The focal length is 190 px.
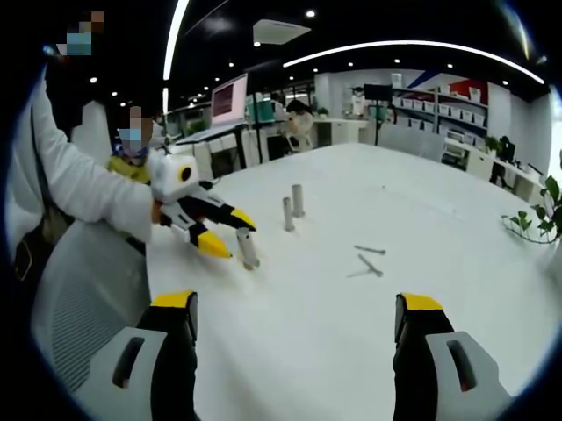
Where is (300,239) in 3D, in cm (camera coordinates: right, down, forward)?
(1.9, 4.3, 31.6)

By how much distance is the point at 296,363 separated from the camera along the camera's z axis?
0.141 m

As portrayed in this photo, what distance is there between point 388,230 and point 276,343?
0.888 feet

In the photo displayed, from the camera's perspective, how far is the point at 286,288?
0.749 ft

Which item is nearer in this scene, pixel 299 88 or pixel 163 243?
pixel 163 243

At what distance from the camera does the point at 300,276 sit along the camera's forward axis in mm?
244

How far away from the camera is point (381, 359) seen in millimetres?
128

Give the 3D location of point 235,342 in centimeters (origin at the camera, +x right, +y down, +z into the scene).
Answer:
(-5.9, 14.2, 16.3)

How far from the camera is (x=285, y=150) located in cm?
249.2

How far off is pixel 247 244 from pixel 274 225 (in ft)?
0.394

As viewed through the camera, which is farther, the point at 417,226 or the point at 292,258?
the point at 417,226

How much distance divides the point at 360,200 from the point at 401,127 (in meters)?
0.843

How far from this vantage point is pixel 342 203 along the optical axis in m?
0.410

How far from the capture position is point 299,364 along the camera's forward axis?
14.0cm

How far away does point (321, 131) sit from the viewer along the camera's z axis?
12.135ft

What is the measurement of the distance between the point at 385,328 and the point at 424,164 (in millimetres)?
830

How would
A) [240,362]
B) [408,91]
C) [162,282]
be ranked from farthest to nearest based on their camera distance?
1. [408,91]
2. [162,282]
3. [240,362]
